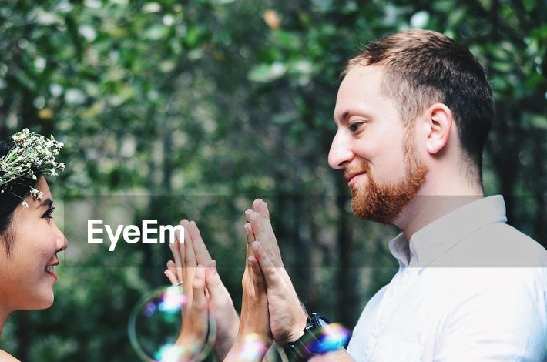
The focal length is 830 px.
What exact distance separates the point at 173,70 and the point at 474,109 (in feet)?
17.2

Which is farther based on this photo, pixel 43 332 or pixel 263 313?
pixel 43 332

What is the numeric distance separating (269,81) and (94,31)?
152 centimetres

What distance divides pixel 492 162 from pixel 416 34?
3763 millimetres

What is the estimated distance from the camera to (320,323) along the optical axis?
1.97 m

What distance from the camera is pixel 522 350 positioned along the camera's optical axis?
186 centimetres

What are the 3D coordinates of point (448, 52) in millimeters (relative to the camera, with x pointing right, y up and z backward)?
(467, 343, -2302)

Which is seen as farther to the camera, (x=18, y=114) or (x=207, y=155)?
(x=207, y=155)

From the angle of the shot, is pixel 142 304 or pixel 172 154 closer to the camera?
pixel 142 304

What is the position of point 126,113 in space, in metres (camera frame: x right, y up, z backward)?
(-1.13, 0.52, -6.37)

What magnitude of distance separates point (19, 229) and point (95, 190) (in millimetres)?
5033

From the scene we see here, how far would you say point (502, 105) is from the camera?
4.99 m

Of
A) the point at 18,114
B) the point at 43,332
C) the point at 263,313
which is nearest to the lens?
the point at 263,313

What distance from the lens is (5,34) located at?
443cm

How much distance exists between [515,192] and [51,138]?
413 cm

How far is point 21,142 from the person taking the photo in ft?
7.27

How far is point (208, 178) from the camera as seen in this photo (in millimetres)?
9373

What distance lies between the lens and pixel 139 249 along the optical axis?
8873 mm

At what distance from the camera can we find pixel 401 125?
2.21 metres

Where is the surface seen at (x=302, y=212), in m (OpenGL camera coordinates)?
(0.30, -0.34, -8.75)

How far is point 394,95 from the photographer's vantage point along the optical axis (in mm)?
2229

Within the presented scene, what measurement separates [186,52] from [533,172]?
2617 millimetres

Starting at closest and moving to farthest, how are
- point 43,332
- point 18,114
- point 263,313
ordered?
point 263,313 → point 18,114 → point 43,332
